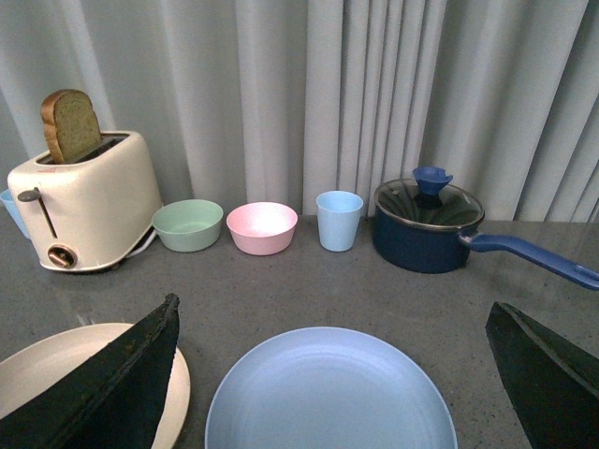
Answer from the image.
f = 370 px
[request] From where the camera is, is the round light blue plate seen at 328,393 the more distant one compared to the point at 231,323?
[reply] No.
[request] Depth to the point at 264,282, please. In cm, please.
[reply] Approximately 54.2 cm.
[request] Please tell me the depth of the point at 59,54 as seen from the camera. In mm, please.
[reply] Approximately 629 mm.
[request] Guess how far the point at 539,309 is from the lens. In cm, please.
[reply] Approximately 49.9 cm.
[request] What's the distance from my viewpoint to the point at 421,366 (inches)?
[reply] Approximately 16.5 in.
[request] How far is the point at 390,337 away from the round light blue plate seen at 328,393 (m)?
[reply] Approximately 0.116 m.
